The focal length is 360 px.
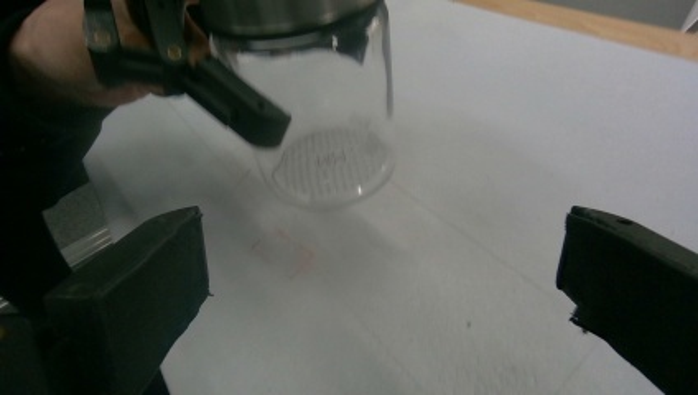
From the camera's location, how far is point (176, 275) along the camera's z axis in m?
0.074

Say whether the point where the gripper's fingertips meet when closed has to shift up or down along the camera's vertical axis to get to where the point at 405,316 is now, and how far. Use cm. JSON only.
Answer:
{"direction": "down", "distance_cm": 6.5}

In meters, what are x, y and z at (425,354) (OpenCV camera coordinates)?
(0.043, 0.088, 0.198)

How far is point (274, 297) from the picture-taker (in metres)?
0.235

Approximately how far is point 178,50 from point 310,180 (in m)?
0.181

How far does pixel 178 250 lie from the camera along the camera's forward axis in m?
0.075

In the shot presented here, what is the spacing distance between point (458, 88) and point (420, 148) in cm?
10.0

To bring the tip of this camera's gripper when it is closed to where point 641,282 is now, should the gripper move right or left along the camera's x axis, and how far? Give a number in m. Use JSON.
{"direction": "right", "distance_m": 0.049}

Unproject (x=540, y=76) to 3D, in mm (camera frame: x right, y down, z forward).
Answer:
(192, -120, 354)

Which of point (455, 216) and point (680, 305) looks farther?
point (455, 216)

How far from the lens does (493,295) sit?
0.215 meters

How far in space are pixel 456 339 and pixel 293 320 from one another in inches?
3.84

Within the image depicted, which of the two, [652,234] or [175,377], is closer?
[652,234]

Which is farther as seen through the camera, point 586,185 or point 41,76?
point 586,185

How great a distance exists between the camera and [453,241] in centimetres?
24.4

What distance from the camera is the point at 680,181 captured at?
0.817 feet

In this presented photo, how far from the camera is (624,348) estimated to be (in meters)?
0.075

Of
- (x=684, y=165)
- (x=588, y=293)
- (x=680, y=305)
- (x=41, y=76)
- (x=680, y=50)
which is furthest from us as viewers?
(x=680, y=50)

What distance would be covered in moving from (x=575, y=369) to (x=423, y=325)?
0.258 feet

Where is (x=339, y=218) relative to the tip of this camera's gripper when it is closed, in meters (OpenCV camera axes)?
(-0.015, 0.009, 0.159)

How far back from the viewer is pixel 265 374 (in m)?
0.203

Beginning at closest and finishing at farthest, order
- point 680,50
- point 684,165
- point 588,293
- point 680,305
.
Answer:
point 680,305
point 588,293
point 684,165
point 680,50

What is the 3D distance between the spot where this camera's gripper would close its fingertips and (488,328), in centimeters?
13.3

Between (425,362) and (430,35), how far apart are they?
0.388m

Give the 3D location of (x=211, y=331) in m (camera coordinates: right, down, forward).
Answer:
(-0.086, 0.085, 0.225)

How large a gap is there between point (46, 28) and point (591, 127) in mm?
378

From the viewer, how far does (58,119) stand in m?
0.229
